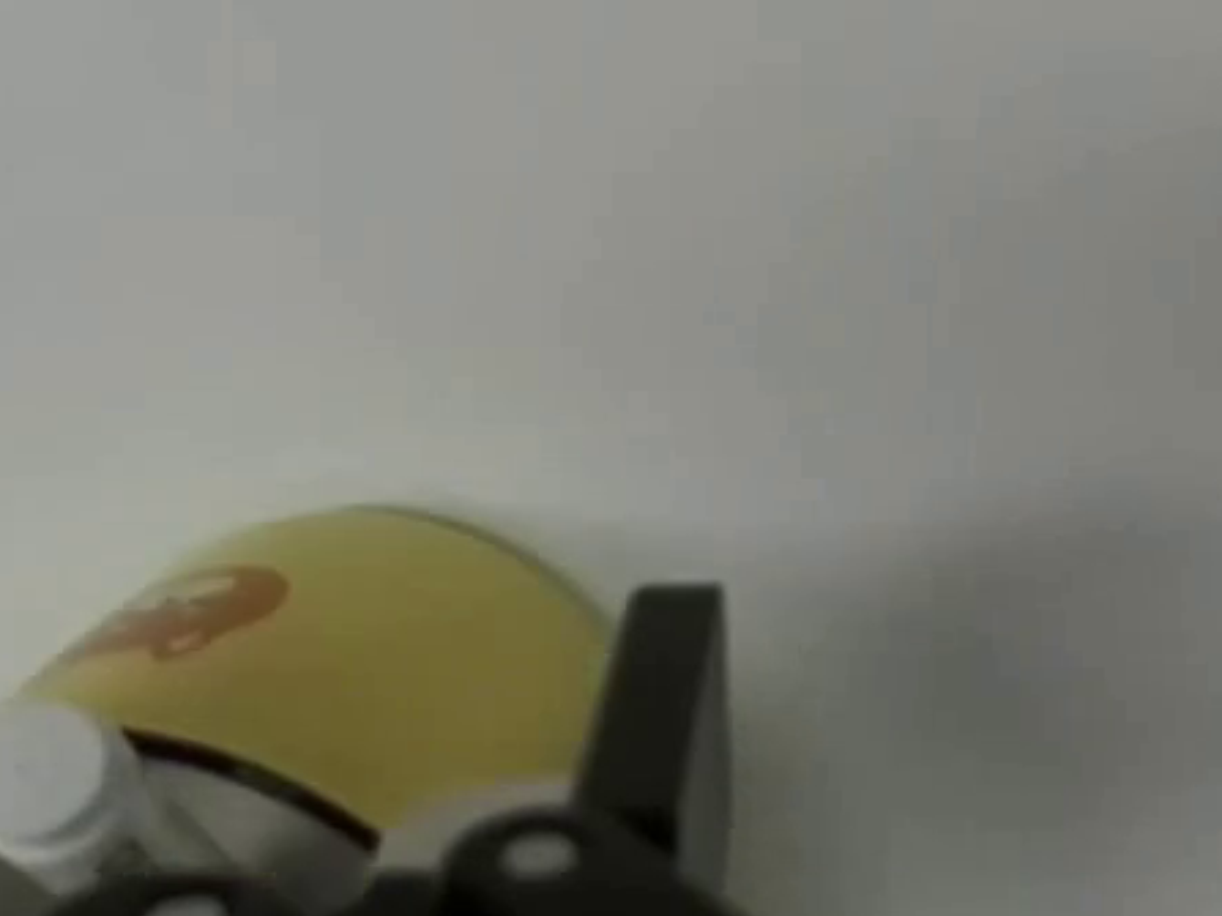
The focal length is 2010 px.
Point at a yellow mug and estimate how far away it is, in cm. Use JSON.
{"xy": [384, 646], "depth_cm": 24.7}
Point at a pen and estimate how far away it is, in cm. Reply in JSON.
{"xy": [47, 786], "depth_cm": 19.9}
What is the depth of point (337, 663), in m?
0.239
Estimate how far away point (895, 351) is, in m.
0.278
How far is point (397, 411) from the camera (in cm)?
28.8
